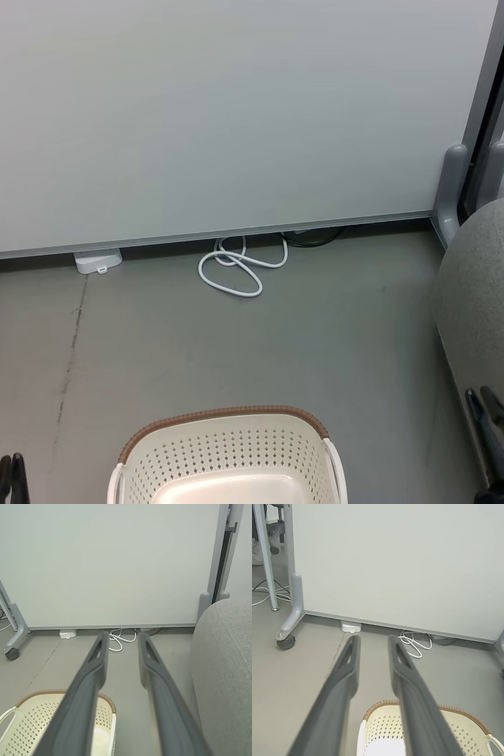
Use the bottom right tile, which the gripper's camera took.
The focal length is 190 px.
1. The basket seen at (464, 713) or the surface at (474, 542), which one's closer?
basket seen at (464, 713)
2. What is the distance between the camera and the surface at (373, 645) in millimeters? A rough figure will do. Digits only.
837
3. how far away is the surface at (298, 710) from the camera in this shot
[millimeters] A rough figure will do. Digits only.
547
4. From the camera, how far is the surface at (326, 629) in millimeters? A rough figure will do. Digits only.
880
5. How much distance separates the camera from the surface at (387, 751) in millimeters? A rough figure will do. Digits only.
485
6. Find the distance between the surface at (447, 512) and the camera. [millimeters] A rough figure will do. Digits only.
601
7. Taking depth into account, what's the distance between the surface at (326, 629) and the surface at (373, 645) in millimeters? A rough figure will do. Digits only.
237
8. Between the surface at (298, 710) and the basket seen at (464, 713), what's the distance in millimeters? A rough figure will do. Digits only.
452
